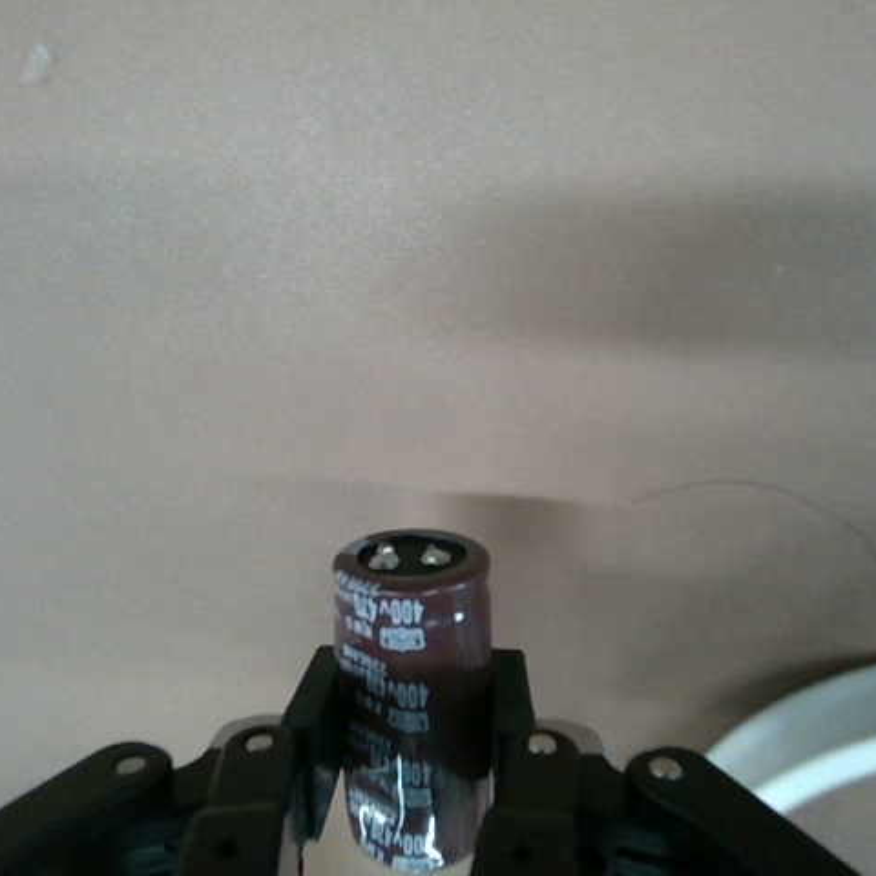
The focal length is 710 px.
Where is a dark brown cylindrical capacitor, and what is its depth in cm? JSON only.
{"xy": [413, 628], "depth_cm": 12.7}
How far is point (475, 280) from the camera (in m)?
0.162
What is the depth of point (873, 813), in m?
0.180
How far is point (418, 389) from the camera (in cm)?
17.2
